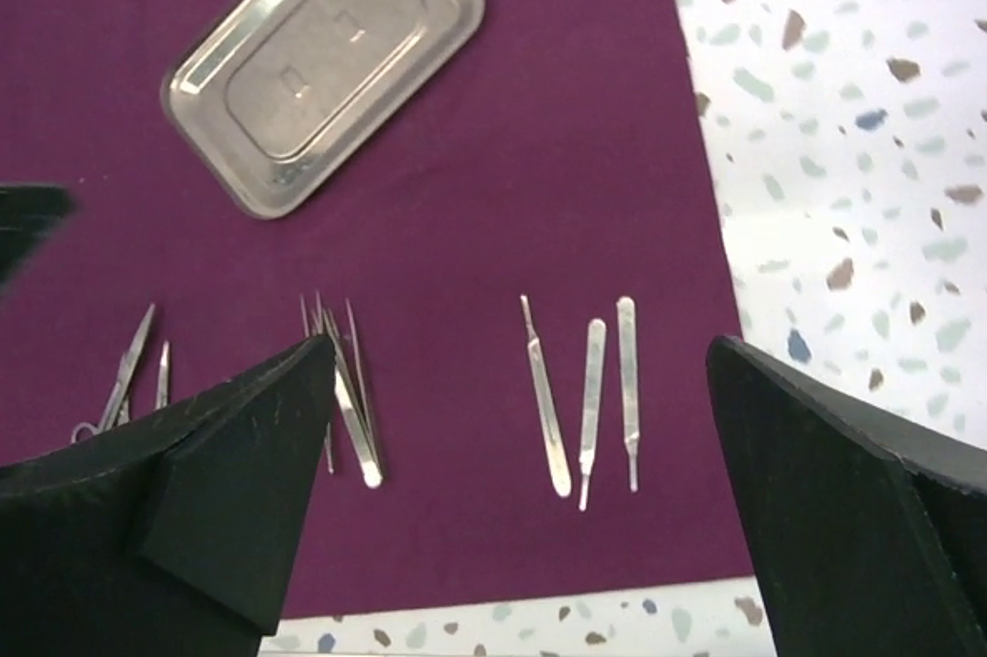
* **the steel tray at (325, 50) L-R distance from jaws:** Left by 0.15 metres.
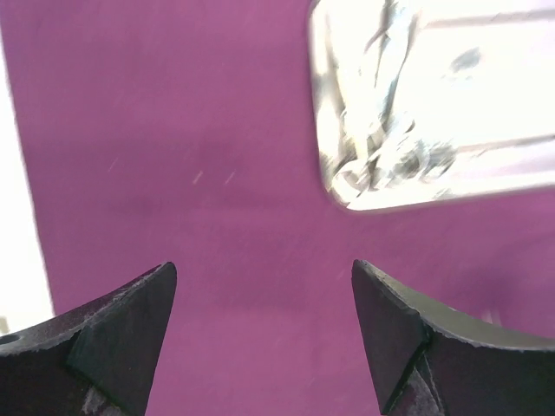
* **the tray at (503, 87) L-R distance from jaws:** Right by 0.18 metres.
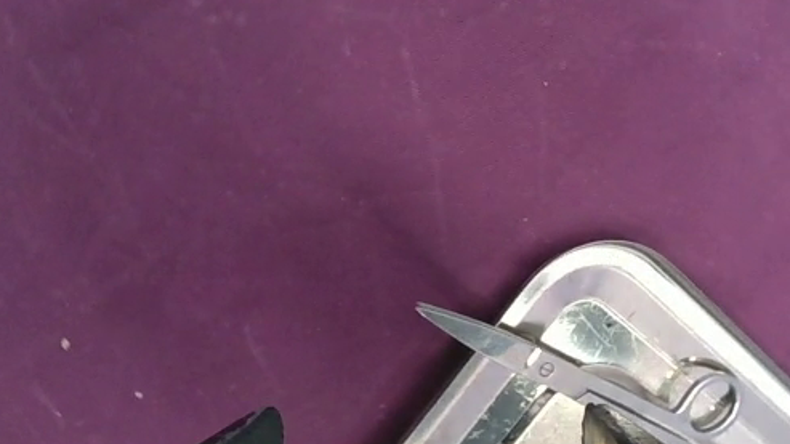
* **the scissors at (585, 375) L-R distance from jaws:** Right by 0.05 metres.
